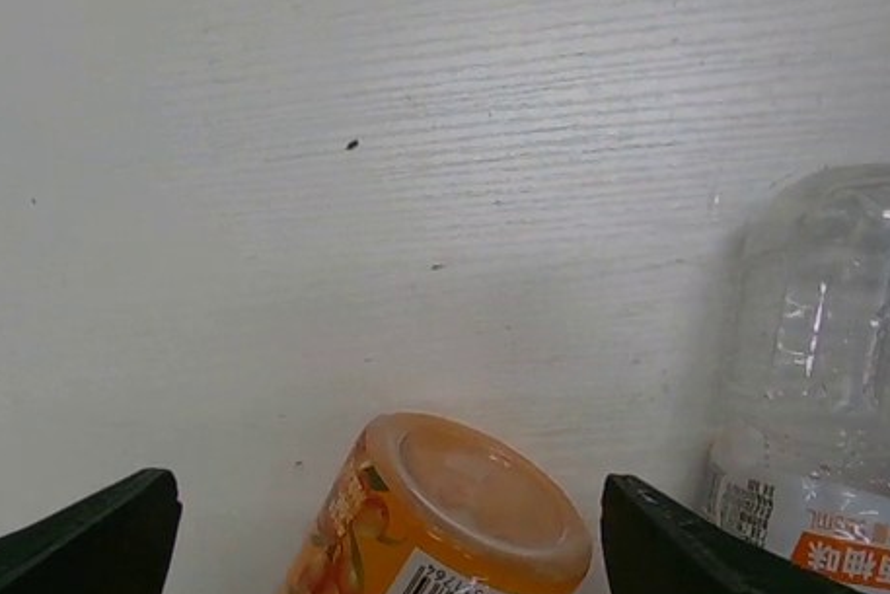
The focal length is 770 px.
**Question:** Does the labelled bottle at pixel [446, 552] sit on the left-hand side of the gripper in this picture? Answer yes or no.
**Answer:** No.

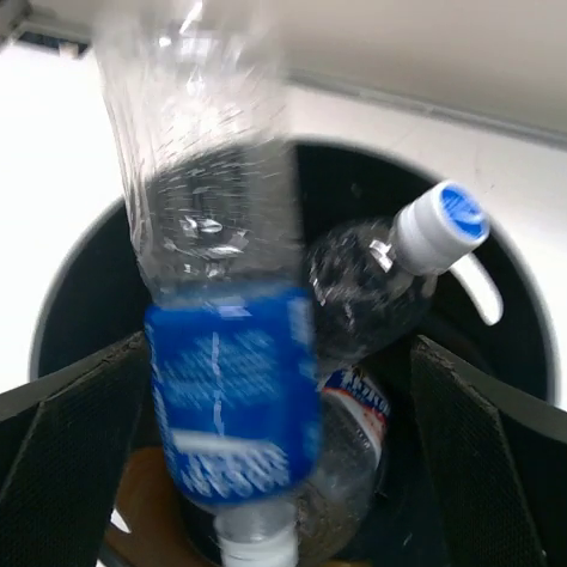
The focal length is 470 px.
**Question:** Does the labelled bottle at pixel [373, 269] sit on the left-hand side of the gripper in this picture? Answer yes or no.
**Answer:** No.

